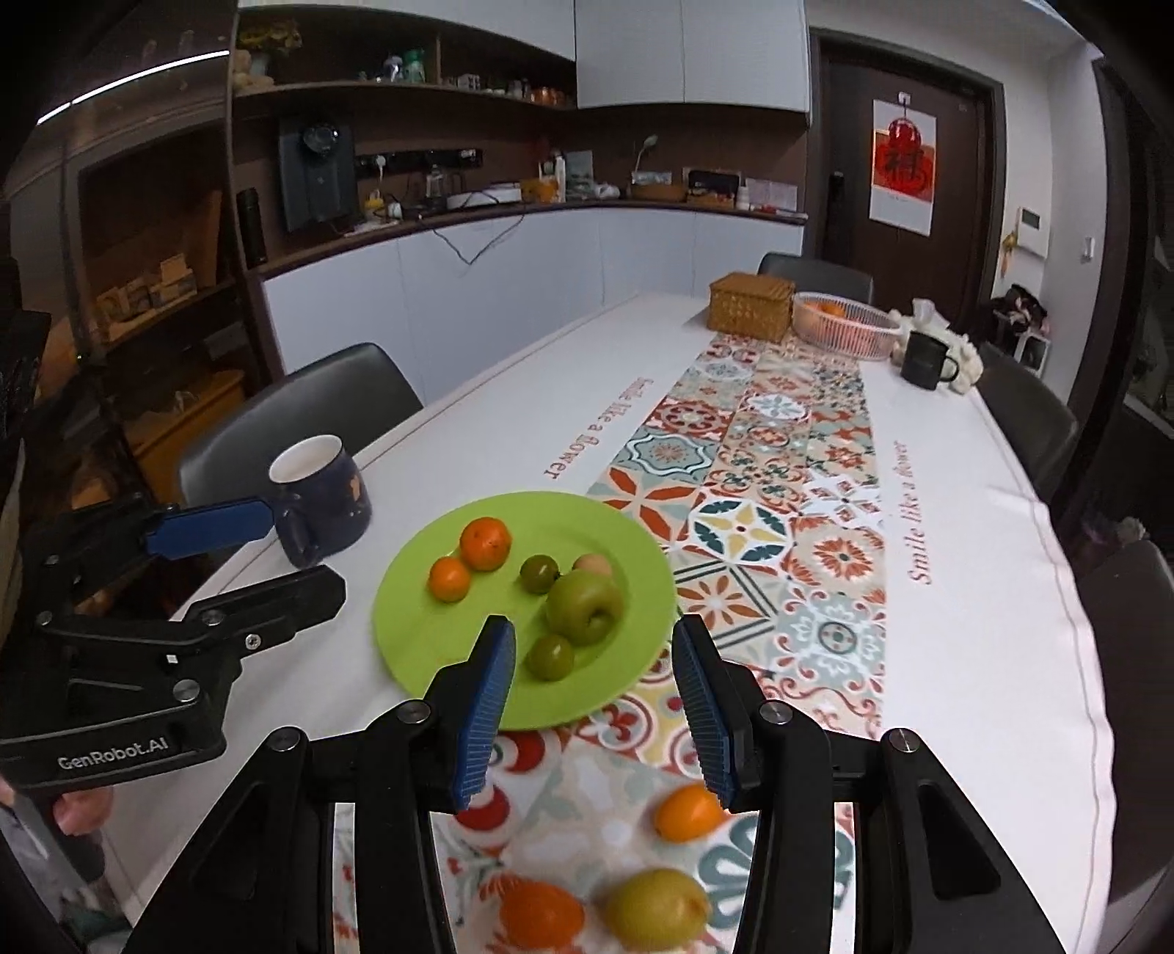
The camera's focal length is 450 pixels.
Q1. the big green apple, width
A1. The big green apple: about 45 millimetres.

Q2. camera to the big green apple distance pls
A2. About 273 millimetres from the camera.

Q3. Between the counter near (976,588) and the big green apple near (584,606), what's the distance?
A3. About 372 millimetres.

